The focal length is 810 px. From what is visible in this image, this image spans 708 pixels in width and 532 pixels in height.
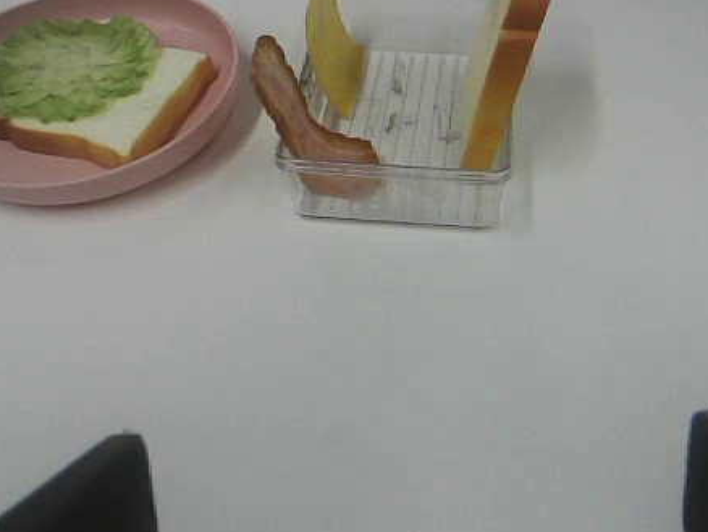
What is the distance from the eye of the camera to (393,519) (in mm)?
365

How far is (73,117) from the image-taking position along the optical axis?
1.715 ft

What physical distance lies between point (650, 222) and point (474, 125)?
4.75 inches

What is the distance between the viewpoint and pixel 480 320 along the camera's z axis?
433 mm

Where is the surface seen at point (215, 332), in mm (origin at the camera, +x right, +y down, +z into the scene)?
(-74, 36, 439)

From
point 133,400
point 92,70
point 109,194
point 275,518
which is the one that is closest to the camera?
point 275,518

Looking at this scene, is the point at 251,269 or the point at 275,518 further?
the point at 251,269

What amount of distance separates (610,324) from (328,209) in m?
0.175

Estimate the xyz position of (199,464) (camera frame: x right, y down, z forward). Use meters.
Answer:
(-0.073, 0.094, 0.390)

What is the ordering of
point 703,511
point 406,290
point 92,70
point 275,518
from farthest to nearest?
point 92,70, point 406,290, point 275,518, point 703,511

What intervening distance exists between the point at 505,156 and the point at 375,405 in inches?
6.49

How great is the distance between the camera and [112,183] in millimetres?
487

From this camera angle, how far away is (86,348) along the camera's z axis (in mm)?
439

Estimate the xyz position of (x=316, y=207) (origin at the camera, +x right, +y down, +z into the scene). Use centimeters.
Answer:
(-2.2, -3.5, 48.3)

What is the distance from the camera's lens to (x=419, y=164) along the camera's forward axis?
51.6 cm

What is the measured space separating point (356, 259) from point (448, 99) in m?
0.156

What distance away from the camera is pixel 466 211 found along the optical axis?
1.531 feet

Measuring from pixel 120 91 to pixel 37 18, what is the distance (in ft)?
0.398

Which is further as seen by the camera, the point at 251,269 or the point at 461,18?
the point at 461,18

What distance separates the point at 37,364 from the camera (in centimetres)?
43.4

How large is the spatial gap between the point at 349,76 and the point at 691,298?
0.269 metres

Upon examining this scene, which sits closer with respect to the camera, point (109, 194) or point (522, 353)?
point (522, 353)

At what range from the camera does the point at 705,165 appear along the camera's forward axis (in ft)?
1.638
